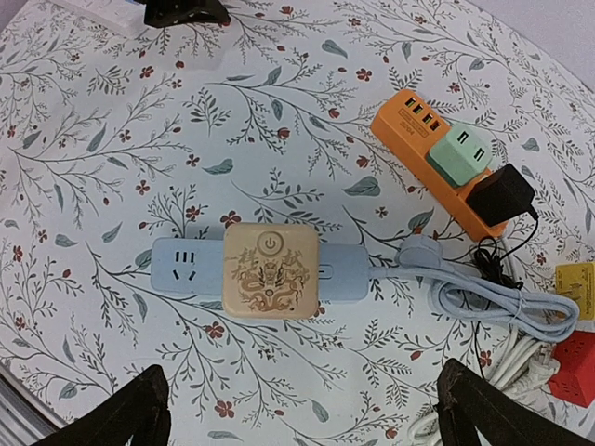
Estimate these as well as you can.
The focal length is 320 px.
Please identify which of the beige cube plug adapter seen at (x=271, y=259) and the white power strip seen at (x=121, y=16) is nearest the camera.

The beige cube plug adapter.

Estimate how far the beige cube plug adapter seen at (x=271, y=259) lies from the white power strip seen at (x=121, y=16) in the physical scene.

I'd say 13 in.

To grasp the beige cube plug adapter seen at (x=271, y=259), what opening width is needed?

My estimate is 2 in.

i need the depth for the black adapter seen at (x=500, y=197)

The camera is 8 in from the black adapter seen at (x=500, y=197).

